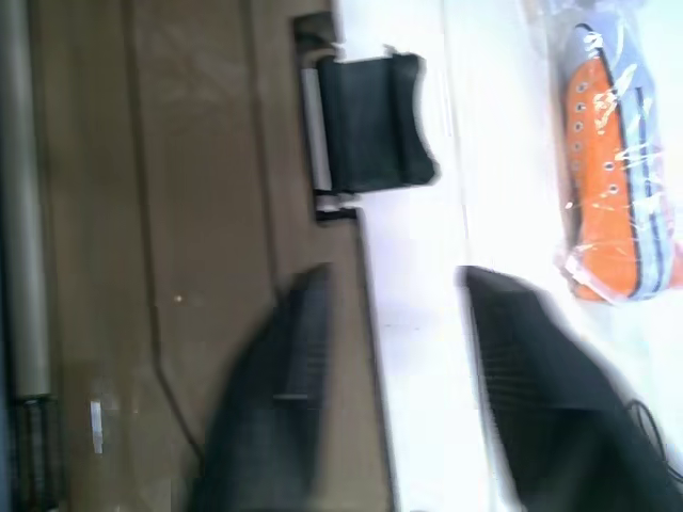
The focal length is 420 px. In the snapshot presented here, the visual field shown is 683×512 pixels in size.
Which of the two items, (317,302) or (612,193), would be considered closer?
(317,302)

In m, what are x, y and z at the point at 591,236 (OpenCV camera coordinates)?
(0.213, -0.016, 0.350)

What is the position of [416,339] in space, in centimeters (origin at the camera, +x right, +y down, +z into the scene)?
(4.2, 4.4, 21.9)

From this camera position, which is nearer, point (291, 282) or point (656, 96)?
point (291, 282)

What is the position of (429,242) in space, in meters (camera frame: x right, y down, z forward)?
(0.053, -0.007, 0.243)

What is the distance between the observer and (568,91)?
38.4 cm

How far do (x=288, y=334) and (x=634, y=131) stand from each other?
39.8 cm

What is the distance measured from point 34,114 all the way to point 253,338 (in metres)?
0.111

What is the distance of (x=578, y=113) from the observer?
1.200 feet

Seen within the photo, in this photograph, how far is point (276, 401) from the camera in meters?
0.064

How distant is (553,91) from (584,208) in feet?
0.409

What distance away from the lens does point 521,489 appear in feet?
0.229

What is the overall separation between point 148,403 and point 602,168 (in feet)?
1.254

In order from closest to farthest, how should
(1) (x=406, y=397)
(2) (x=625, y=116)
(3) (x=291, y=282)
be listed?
(3) (x=291, y=282) < (1) (x=406, y=397) < (2) (x=625, y=116)

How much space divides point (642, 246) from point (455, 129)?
0.659 ft

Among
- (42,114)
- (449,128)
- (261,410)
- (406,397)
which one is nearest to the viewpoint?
(261,410)

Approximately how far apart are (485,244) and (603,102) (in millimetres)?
190

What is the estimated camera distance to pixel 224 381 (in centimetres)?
7.2

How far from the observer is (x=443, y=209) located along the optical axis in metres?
0.262

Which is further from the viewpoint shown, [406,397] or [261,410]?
[406,397]

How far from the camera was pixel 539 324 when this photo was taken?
74mm

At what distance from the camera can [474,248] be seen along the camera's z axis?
279 mm

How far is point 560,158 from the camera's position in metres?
0.378
